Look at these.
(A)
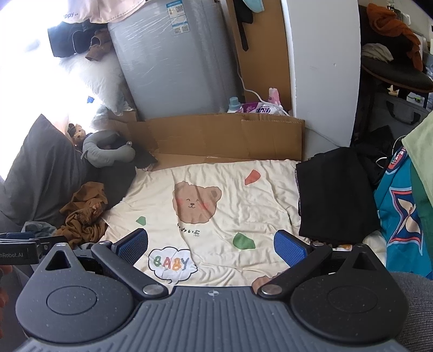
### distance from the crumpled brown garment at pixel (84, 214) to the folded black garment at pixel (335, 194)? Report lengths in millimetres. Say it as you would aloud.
Nine hundred thirty-two millimetres

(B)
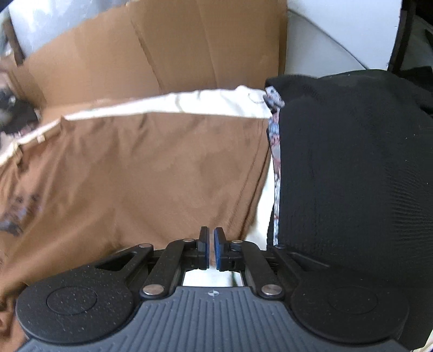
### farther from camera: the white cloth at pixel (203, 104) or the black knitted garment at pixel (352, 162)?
The white cloth

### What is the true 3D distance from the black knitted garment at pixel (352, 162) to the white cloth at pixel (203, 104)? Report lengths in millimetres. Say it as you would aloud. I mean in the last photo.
Two hundred thirty-five millimetres

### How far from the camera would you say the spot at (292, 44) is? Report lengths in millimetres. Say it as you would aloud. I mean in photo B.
Two hundred thirty-eight millimetres

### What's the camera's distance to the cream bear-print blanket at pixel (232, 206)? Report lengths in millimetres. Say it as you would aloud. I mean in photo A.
Seven hundred two millimetres

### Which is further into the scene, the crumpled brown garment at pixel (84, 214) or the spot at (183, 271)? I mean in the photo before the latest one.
The crumpled brown garment at pixel (84, 214)

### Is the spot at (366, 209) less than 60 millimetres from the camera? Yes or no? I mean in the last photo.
No

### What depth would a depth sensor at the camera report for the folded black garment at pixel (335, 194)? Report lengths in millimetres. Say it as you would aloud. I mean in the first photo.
Five hundred thirty-nine millimetres

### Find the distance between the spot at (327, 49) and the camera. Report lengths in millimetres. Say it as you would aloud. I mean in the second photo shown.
Two hundred twenty-eight millimetres

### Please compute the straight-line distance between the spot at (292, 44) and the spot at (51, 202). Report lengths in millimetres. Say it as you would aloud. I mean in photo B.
Four hundred forty-two millimetres

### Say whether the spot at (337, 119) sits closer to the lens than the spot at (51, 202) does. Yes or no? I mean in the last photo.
Yes

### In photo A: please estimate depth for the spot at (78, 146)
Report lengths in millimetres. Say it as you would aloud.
Eight hundred eighty-seven millimetres

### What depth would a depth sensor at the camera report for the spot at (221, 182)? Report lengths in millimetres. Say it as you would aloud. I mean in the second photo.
Two hundred twenty-four millimetres

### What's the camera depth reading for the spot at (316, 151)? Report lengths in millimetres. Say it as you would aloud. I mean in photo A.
Seven hundred twenty-nine millimetres

